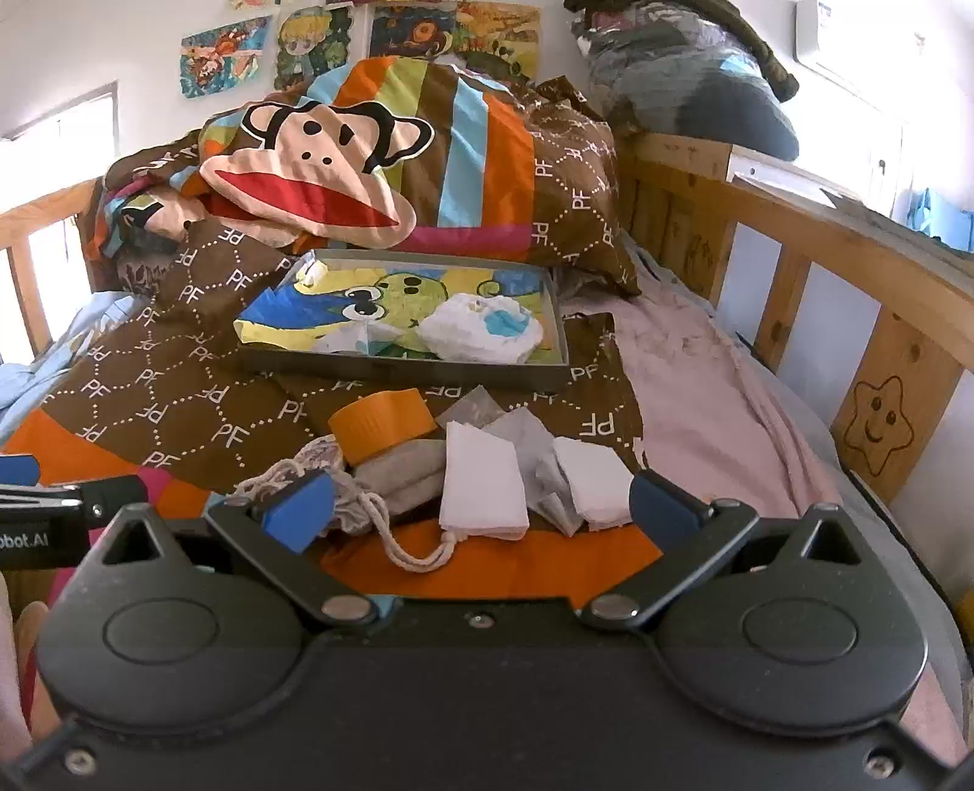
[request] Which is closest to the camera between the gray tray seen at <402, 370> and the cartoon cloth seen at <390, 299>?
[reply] gray tray
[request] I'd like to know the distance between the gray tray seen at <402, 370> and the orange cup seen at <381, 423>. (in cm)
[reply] 13.4
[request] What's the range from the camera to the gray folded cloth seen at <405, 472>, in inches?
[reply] 12.2
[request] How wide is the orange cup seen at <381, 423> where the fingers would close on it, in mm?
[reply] 42
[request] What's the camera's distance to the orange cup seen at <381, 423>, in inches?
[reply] 12.7
